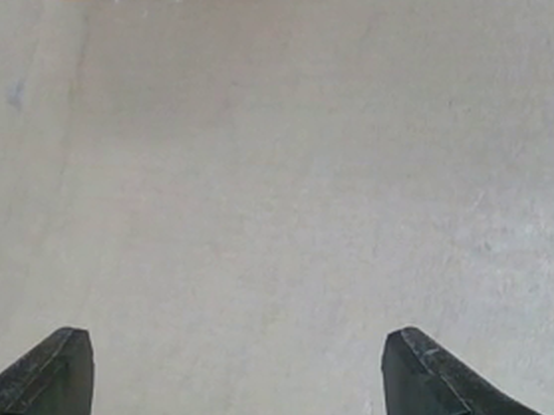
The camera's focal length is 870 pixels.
Query: In terms of distance from the camera, does point 66,412 exceed point 505,54?
[A] Yes [B] No
Result: B
Query: Compared with point 523,42, is point 130,153 closer to the camera?
[A] Yes [B] No
Result: B
Query: Tell me the distance from the camera to point 421,394.
[A] 11.9 centimeters [B] 32.6 centimeters [C] 19.7 centimeters [D] 54.0 centimeters
Result: A
Query: What's the as-the-crow-flies distance from point 324,24 to point 465,82?
[A] 19.7 centimeters [B] 6.2 centimeters [C] 3.5 centimeters [D] 11.1 centimeters
Result: B
Query: Point 465,82 closer than 60 centimeters to the lens?
[A] No [B] Yes
Result: B
Query: distance from camera to point 324,24?
[A] 31.0 centimeters [B] 44.4 centimeters
Result: A
Query: Not the pixel distance, the real one: how far is point 505,54 from point 66,412?
[A] 37.9 centimeters [B] 18.9 centimeters [C] 13.3 centimeters [D] 26.7 centimeters
Result: B
